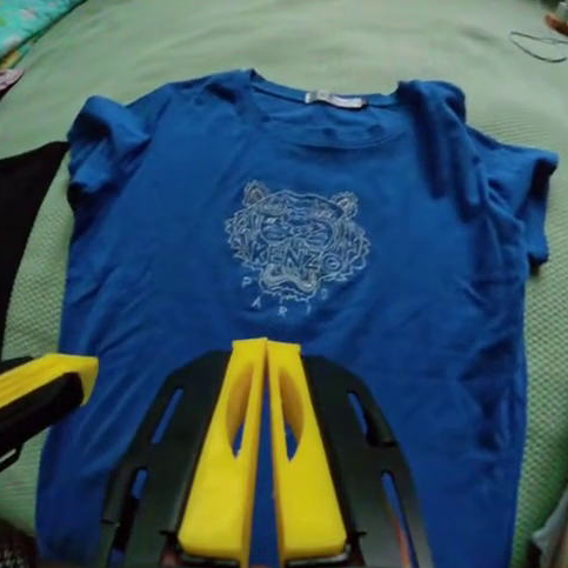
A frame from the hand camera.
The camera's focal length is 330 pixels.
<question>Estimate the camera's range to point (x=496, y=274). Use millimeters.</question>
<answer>About 281 mm.</answer>
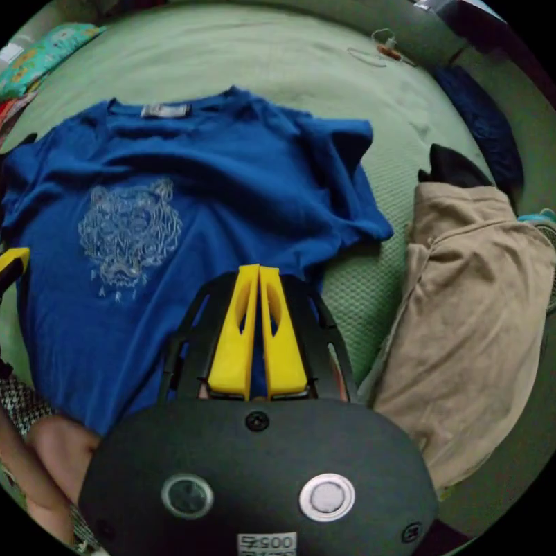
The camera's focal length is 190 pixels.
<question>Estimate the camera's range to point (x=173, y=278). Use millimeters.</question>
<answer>About 181 mm.</answer>
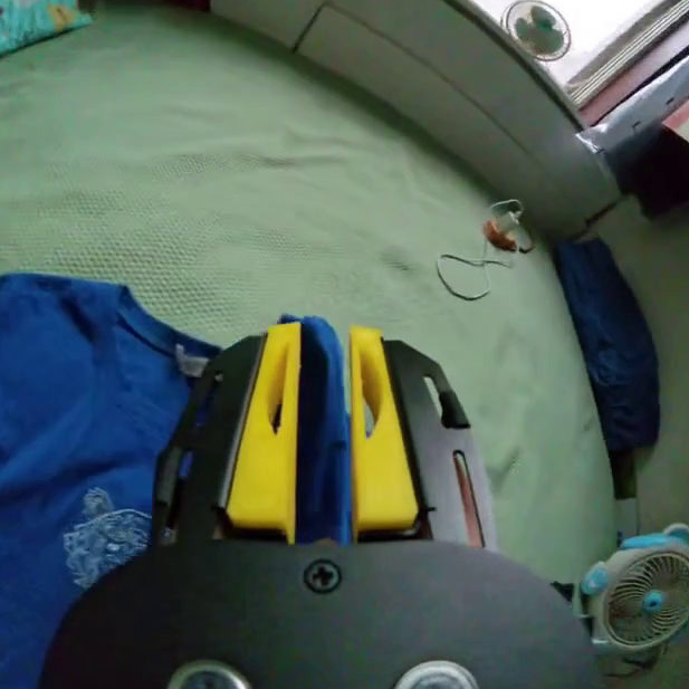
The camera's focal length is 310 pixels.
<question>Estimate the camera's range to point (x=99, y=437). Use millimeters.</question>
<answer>About 189 mm.</answer>
